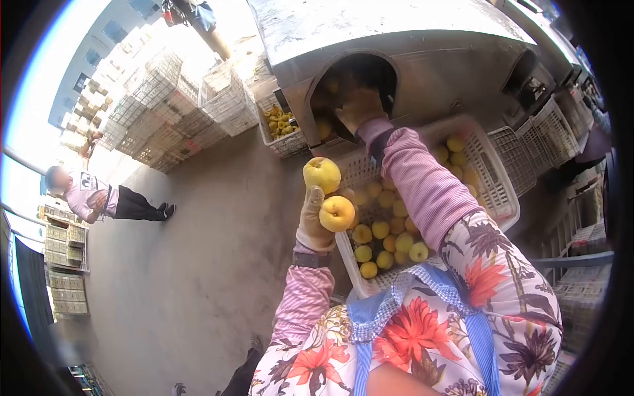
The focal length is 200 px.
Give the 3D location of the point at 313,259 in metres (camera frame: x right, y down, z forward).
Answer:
(0.005, 0.104, 0.344)

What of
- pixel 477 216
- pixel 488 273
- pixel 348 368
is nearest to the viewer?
pixel 488 273

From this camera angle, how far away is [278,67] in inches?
9.87

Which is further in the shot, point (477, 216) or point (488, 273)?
point (477, 216)

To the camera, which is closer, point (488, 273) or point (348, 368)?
point (488, 273)

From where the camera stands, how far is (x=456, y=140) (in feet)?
1.724

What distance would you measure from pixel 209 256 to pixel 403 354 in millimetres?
1839

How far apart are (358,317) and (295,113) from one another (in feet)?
1.089

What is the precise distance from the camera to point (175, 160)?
2.013 m

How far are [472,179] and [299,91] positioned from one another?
59.9 cm

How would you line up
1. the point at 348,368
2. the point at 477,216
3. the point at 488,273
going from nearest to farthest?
the point at 488,273
the point at 348,368
the point at 477,216

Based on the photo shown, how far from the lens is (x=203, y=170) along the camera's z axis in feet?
6.385

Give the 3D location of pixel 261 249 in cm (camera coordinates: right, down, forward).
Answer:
(-37.4, 38.2, 150.0)

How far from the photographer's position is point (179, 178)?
2.038 m

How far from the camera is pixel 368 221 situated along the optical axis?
2.354 ft

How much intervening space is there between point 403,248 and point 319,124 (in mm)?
444

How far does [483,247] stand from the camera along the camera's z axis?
155 millimetres

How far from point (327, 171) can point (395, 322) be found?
242mm

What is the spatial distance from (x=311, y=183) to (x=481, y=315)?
299 millimetres

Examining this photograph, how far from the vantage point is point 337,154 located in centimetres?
47.7

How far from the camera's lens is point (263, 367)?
0.681 feet

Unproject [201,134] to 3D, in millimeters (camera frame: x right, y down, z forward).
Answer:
(-1092, -660, 1764)
